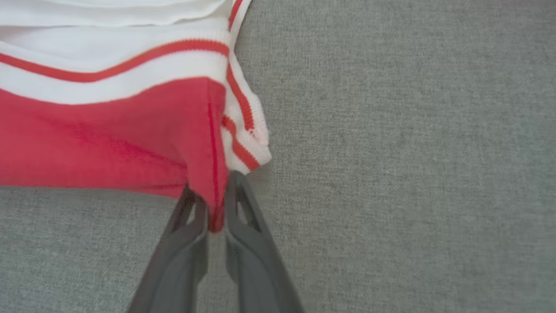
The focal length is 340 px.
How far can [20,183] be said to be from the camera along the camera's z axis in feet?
0.433

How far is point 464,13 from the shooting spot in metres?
0.173

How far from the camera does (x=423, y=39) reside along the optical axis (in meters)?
0.166

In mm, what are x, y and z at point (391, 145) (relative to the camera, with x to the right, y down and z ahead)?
(45, -5, 145)

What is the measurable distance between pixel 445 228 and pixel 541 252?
0.032m

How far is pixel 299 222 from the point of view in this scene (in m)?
0.132

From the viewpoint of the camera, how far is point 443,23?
0.170 metres

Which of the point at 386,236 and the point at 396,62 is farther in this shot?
the point at 396,62

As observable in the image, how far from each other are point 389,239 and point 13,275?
5.76 inches

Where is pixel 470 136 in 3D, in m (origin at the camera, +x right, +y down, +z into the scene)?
(0.076, -0.008, 0.147)

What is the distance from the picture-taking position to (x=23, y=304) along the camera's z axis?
0.393 ft

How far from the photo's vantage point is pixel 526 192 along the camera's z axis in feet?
0.455

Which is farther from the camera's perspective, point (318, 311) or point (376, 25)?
point (376, 25)

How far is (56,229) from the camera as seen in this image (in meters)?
0.129

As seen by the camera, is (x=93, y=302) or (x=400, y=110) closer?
(x=93, y=302)

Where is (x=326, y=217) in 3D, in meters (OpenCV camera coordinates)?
(0.017, 0.023, 0.133)

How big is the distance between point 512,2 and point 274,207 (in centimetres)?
15.5

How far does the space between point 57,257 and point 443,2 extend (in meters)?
0.211

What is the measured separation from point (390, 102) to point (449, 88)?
2.6 centimetres

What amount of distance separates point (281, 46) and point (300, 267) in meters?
0.099

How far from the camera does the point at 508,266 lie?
0.128 m
